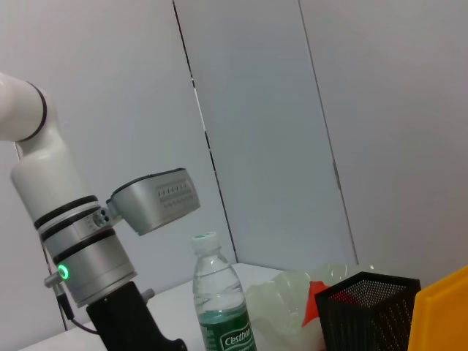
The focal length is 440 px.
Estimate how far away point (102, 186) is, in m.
0.931
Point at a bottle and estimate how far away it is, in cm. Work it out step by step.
Position in the image: (218, 292)
Edge pixels: (194, 300), (242, 289)
Apparent span = sqrt((242 - 194)**2 + (300 - 289)**2) = 49 px
Physical span ~ 5.7 cm
Depth = focal length * physical span / apparent span = 440 * 5.7 / 49 = 51.2 cm
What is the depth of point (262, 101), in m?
0.847
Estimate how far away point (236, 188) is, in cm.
100.4
